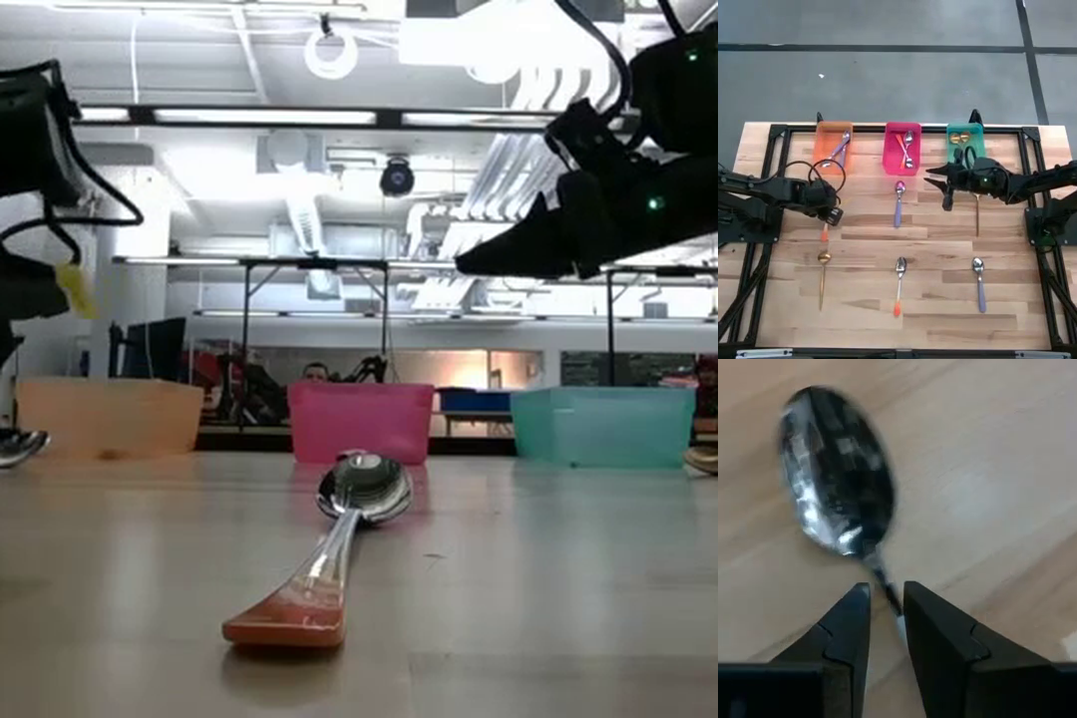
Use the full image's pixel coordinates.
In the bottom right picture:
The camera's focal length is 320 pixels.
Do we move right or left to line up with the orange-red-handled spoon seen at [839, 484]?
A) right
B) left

B

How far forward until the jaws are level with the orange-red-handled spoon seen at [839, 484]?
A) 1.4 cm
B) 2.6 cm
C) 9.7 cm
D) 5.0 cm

A

